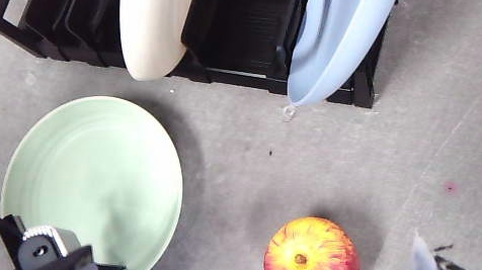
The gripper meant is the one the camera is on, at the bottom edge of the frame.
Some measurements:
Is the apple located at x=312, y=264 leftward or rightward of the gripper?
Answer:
Right, no doubt.
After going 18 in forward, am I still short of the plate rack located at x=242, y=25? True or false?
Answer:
False
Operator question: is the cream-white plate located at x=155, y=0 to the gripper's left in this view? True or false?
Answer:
True
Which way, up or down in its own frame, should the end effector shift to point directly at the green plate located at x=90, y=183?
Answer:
In the gripper's frame, the vertical direction toward the green plate located at x=90, y=183 is down.
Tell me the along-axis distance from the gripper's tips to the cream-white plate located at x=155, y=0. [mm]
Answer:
About 225 mm, forward only.
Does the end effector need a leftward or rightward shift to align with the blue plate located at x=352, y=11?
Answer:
I'm going with right.
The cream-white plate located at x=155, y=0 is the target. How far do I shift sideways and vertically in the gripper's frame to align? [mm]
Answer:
It's 72 mm left and 68 mm up in the gripper's frame.
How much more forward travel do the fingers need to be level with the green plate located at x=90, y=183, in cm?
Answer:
It's 32.4 cm.
